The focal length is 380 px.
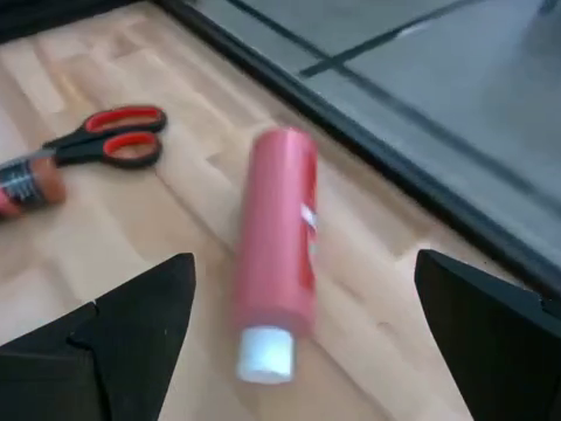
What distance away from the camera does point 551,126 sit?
4.965 feet

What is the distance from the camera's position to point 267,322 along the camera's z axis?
20.0 cm

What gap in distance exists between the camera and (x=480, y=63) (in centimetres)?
176.4

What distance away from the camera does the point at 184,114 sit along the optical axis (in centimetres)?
35.6

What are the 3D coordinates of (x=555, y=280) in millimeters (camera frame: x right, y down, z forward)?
(184, 47, 251)

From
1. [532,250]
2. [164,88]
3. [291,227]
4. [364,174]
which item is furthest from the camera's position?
[164,88]

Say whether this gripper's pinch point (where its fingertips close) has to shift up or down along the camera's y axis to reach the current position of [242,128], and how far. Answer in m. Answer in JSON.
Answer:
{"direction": "up", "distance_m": 0.095}

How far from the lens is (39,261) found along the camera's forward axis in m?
0.26

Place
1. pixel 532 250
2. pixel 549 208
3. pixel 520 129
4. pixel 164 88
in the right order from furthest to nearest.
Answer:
pixel 520 129
pixel 549 208
pixel 164 88
pixel 532 250

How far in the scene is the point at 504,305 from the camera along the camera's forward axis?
72 millimetres

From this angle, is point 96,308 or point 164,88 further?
point 164,88

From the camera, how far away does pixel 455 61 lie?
1.77 metres

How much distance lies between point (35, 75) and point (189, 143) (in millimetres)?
190

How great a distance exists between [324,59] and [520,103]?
2.852 feet

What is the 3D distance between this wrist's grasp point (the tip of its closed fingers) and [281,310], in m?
0.09

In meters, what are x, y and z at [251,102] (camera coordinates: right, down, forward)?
(-0.028, -0.107, 0.373)

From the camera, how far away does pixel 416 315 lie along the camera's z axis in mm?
247

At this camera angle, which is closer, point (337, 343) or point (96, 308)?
point (96, 308)

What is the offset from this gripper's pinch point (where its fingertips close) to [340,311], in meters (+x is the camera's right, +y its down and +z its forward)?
(0.029, 0.047, 0.137)

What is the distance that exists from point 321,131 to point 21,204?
0.25 metres

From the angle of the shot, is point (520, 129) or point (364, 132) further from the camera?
point (520, 129)

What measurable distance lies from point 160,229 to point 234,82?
0.19 meters

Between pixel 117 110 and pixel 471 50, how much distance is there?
1.97 m

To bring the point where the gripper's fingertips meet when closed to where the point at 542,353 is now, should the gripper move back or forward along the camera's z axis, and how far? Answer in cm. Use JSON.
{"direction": "back", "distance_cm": 4.7}

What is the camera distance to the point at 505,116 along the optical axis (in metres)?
1.53

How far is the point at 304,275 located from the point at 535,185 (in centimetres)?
139.4

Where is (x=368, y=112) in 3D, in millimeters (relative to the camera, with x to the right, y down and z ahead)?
(342, -379, 1468)
